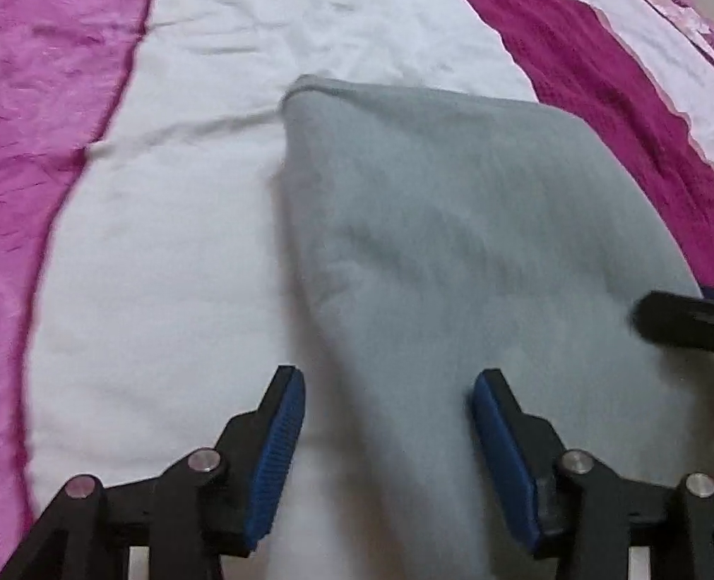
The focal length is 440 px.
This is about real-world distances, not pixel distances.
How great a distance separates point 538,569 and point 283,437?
86 millimetres

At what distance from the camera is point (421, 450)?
11.5cm

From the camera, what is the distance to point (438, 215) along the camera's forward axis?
14.4cm

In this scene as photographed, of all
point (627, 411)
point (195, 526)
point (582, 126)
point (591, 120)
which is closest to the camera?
point (195, 526)

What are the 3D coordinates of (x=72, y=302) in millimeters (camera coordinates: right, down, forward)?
(-118, 7, 152)

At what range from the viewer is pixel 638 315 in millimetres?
141

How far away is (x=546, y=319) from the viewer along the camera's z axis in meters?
0.140

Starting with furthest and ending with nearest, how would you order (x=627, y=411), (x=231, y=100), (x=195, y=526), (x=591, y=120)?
1. (x=591, y=120)
2. (x=231, y=100)
3. (x=627, y=411)
4. (x=195, y=526)

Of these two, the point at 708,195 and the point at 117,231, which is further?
the point at 708,195

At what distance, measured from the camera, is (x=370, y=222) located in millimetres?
137

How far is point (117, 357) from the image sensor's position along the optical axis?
0.144m

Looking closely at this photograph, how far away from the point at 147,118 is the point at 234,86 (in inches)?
2.17

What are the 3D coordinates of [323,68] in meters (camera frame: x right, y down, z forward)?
(-0.023, -0.139, 0.247)

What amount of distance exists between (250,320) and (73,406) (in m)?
0.078

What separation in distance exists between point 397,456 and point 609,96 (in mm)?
313

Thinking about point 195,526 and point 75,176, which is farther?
point 75,176

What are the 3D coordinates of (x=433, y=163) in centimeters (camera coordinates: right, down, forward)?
(2.8, -4.6, 15.2)

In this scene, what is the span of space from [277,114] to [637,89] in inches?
12.22

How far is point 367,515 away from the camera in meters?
0.129

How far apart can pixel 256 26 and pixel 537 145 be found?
0.751ft

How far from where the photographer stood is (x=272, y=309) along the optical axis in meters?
0.164

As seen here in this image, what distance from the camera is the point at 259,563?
0.381 ft
